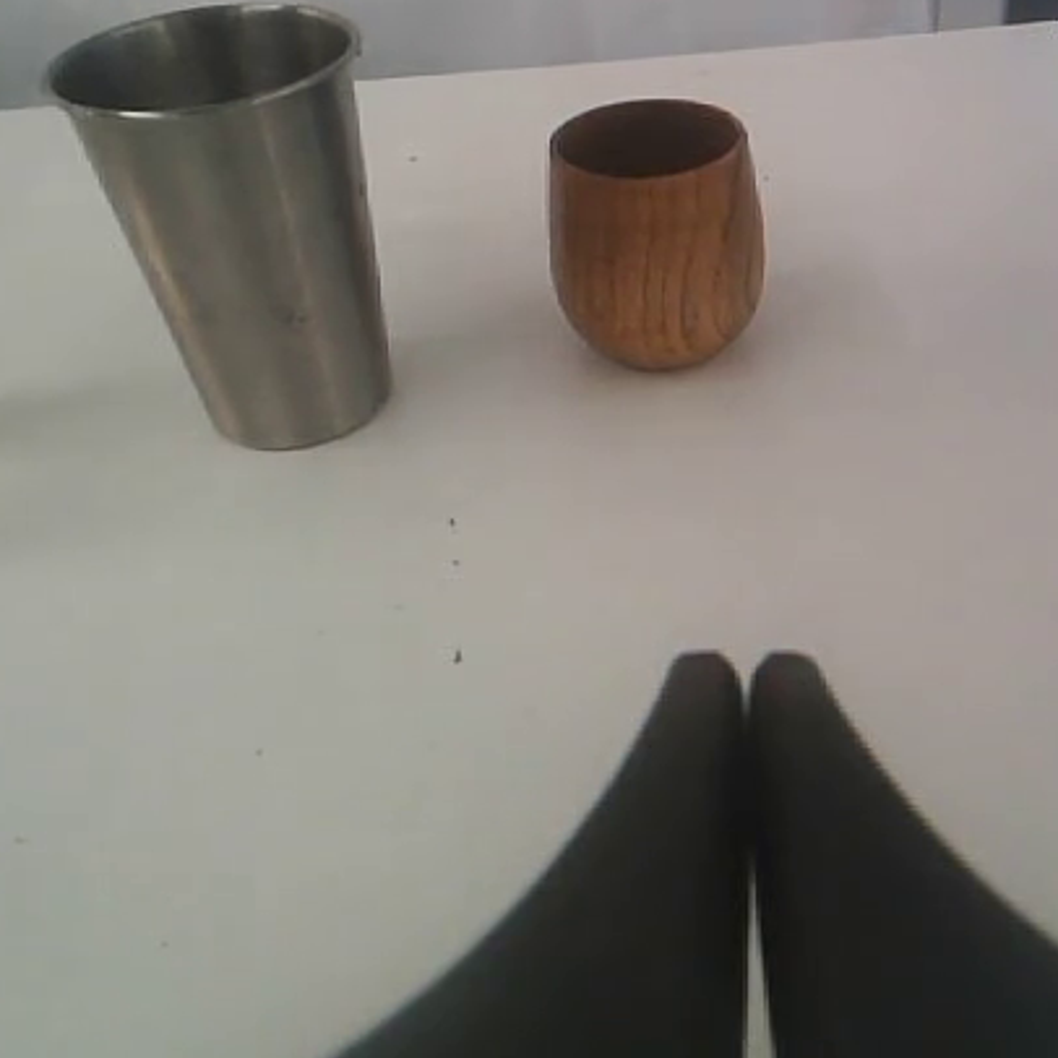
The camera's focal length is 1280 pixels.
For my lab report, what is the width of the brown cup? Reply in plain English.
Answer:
Roughly 7.7 cm.
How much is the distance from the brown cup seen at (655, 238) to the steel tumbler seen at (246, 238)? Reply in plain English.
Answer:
It's about 13.0 cm.
